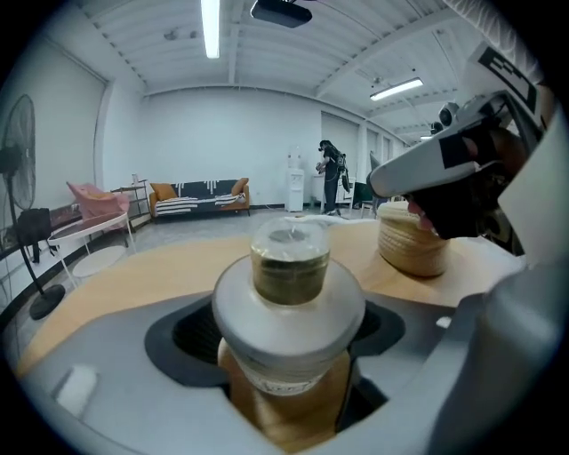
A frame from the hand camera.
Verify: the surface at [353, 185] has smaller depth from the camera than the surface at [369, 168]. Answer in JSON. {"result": true}
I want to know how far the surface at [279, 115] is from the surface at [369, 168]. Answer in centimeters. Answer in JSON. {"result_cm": 341}
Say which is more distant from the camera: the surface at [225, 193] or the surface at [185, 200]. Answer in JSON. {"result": "surface at [225, 193]"}
